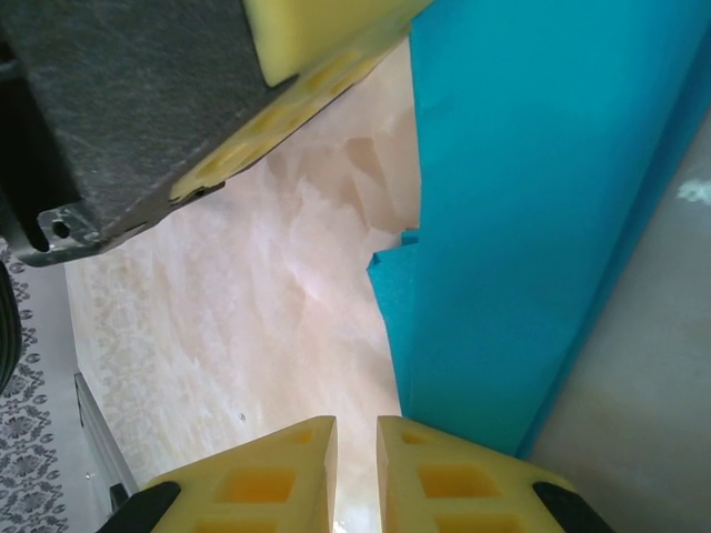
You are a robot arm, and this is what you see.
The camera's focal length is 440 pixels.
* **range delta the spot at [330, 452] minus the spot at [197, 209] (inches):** -4
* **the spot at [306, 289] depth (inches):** 5
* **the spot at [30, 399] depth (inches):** 21
